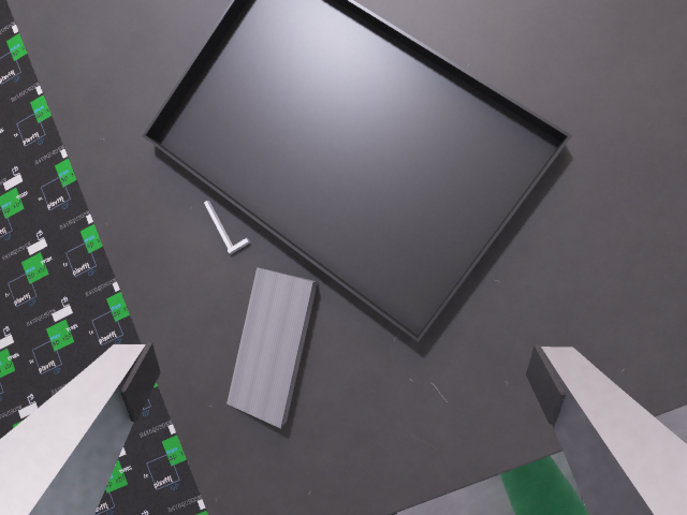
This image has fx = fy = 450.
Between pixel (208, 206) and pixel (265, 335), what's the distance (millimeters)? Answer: 109 millimetres
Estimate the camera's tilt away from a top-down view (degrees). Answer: 10 degrees
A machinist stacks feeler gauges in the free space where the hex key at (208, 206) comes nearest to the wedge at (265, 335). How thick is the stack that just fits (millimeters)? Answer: 19 millimetres
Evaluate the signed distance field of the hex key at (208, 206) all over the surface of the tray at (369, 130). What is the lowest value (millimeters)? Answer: 11 millimetres
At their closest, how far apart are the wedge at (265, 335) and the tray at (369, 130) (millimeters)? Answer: 11 millimetres
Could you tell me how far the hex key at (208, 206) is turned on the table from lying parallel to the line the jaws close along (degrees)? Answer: 60 degrees
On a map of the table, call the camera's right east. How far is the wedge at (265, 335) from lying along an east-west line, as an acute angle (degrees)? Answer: 77 degrees
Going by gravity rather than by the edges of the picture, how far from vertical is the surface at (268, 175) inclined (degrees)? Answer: 90 degrees
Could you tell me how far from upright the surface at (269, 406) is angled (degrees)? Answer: 73 degrees
